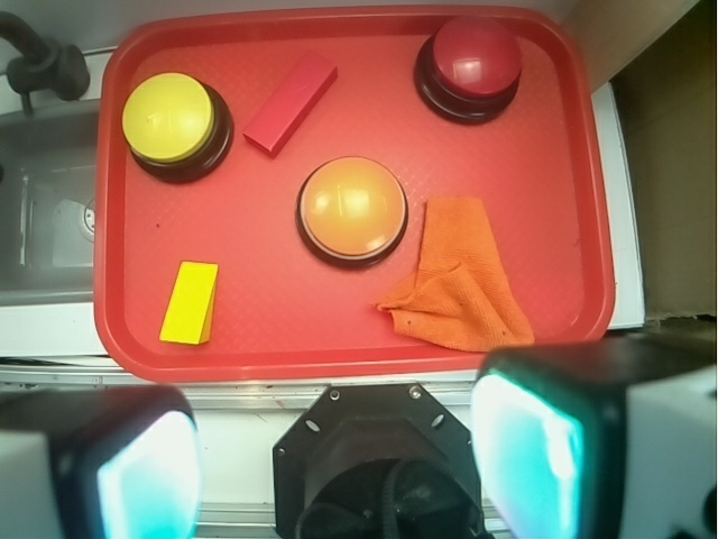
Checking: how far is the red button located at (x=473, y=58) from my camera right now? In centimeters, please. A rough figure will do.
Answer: 28 centimeters.
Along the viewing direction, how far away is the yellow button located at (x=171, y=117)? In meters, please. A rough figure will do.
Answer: 0.27 meters.
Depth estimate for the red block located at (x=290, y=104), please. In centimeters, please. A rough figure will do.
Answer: 29 centimeters.
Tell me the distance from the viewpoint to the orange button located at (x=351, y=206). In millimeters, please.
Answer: 276 millimeters.
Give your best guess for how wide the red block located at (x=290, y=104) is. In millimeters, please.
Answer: 32 millimeters.
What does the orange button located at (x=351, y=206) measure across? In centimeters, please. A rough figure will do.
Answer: 8 centimeters.
